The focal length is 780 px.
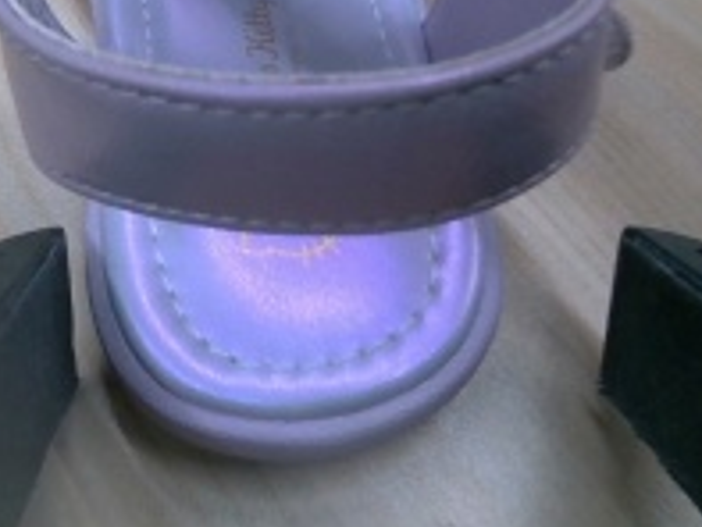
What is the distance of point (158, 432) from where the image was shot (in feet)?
0.337

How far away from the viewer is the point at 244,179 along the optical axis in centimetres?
6.3

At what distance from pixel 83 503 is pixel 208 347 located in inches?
1.05

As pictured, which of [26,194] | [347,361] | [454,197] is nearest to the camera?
[454,197]

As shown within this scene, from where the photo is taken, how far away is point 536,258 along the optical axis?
4.71 inches

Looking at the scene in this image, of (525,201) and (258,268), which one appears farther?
(525,201)

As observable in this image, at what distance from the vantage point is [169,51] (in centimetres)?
12.2

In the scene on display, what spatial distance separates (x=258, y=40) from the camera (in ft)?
0.411

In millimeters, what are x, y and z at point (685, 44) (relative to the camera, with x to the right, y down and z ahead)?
(59, -39, 142)

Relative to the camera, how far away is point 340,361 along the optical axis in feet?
0.309

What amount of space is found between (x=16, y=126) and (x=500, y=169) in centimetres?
8.9

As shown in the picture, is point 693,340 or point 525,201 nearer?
point 693,340

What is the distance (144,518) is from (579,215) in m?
0.078

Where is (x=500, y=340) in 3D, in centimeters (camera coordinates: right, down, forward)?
(2.1, 1.1, 11.3)

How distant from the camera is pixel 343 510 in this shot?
101 mm

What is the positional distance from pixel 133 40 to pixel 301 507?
76mm

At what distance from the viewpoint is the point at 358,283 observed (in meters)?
0.098
